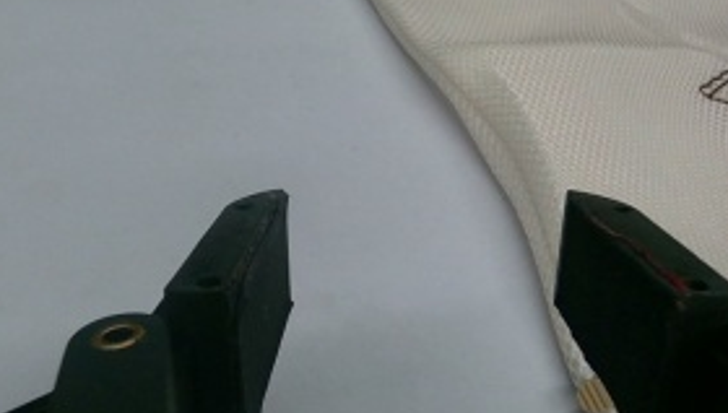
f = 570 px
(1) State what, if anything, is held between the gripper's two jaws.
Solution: Nothing, the jaws are open.
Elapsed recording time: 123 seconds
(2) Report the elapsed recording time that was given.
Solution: The elapsed recording time is 123 seconds.
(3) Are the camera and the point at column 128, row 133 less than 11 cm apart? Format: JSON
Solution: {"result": false}
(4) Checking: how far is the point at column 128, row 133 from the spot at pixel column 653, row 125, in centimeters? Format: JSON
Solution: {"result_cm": 25.9}
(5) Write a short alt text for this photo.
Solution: Two dark gripper jaws are open above a pale surface, with a white textured fabric item on the right.
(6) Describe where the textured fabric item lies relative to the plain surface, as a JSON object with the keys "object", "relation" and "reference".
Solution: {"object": "white textured fabric item", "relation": "on", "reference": "plain pale surface"}
